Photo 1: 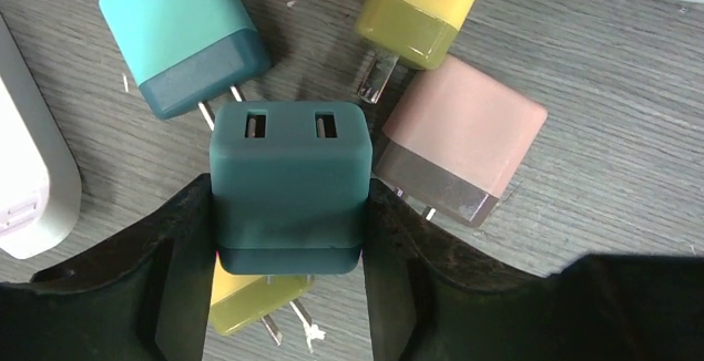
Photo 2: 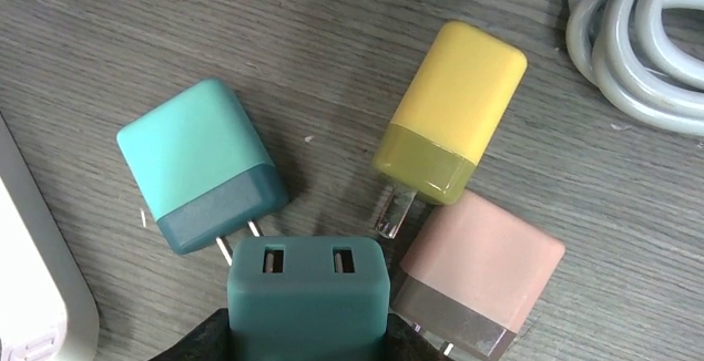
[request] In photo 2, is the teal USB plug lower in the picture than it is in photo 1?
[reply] yes
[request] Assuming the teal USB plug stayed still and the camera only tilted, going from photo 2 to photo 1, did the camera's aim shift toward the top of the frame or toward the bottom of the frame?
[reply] toward the bottom of the frame
